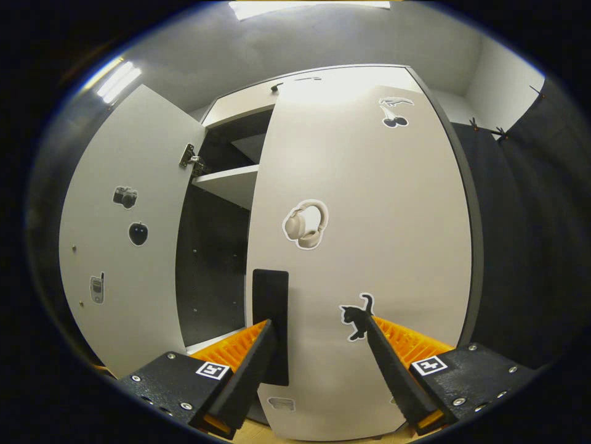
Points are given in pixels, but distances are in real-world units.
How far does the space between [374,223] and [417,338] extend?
14.3cm

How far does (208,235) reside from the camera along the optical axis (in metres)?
0.467

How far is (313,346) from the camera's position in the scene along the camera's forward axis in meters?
0.186

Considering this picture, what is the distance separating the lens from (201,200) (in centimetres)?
44.3

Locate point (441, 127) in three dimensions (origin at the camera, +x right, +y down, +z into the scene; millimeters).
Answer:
(209, -163, 199)

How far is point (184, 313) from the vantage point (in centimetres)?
35.9

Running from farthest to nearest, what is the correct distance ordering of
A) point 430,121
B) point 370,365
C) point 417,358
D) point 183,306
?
point 183,306 → point 430,121 → point 370,365 → point 417,358

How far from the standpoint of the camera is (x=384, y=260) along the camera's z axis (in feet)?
0.613

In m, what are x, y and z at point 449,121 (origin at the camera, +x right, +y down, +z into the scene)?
(0.231, -0.182, 0.196)

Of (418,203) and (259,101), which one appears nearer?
(418,203)

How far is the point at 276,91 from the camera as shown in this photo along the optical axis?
14.34 inches

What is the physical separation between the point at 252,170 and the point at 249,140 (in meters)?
0.222

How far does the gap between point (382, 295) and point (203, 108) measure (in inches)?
108.99

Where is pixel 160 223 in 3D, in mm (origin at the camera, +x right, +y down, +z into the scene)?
(-269, 1, 325)

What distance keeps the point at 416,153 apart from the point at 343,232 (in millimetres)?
152

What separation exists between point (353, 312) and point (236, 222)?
47.3cm

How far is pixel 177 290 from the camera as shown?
35.4cm

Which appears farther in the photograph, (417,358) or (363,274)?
(363,274)

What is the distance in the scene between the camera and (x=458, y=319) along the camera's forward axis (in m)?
0.137

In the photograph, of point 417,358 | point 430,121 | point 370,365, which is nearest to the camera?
point 417,358

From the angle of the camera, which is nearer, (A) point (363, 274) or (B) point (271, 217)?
(A) point (363, 274)

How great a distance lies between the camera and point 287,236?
8.98 inches

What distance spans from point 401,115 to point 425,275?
257 millimetres
